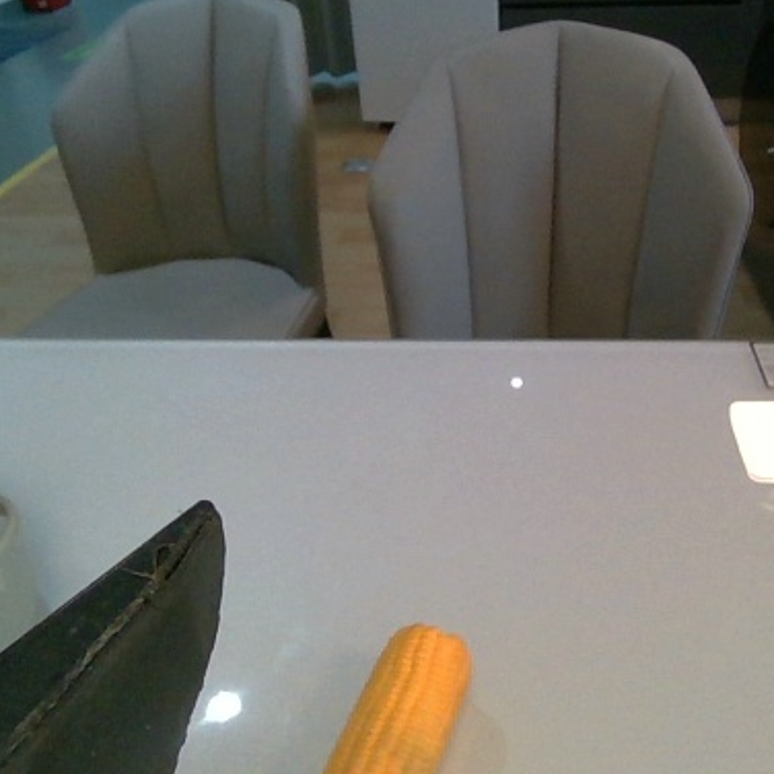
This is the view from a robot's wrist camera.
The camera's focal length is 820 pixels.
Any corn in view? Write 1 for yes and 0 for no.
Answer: 1
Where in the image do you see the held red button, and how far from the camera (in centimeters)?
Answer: This photo doesn't show any held red button.
